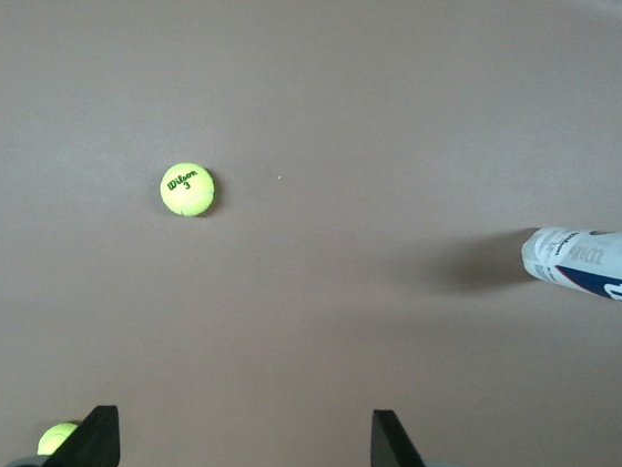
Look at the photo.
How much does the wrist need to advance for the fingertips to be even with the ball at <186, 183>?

38.9 centimetres

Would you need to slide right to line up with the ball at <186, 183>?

No

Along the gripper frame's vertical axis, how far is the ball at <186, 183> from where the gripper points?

Up: 13.8 centimetres

